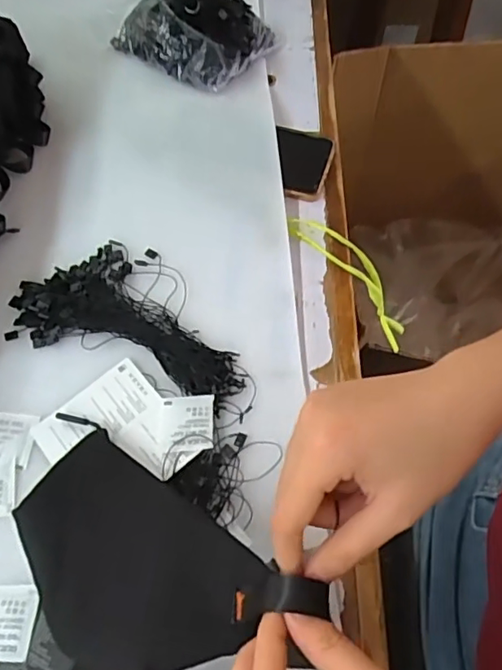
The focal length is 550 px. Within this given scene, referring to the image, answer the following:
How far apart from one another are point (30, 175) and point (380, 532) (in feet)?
1.51

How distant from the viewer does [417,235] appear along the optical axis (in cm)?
119.2

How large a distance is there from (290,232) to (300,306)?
78mm

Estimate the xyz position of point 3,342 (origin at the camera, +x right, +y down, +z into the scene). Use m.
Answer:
(-0.203, 0.005, 0.458)

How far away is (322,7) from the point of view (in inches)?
25.33

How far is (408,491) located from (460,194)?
1.03 meters

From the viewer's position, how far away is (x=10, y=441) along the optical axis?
0.42m

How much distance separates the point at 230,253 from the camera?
0.48m

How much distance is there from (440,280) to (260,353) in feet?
2.81

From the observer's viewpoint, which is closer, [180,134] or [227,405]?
[227,405]

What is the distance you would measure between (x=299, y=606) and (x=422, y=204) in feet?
3.42

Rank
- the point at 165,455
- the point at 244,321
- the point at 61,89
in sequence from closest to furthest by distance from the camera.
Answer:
the point at 165,455, the point at 244,321, the point at 61,89

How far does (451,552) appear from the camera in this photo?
0.40m

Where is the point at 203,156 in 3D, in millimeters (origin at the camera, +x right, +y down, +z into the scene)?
(-46, -175, 530)

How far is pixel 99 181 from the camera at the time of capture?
53.0 cm

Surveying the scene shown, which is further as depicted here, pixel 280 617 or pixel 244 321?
pixel 244 321

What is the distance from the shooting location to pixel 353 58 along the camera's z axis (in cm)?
86.1

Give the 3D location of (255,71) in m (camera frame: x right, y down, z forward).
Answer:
(0.004, -0.288, 0.585)

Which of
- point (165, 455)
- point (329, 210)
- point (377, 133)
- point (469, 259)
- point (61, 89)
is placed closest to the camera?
point (165, 455)

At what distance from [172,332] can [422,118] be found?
76.9 centimetres

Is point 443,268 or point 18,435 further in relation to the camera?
point 443,268

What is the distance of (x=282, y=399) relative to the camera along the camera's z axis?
1.409 feet

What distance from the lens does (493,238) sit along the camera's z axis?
1119 millimetres
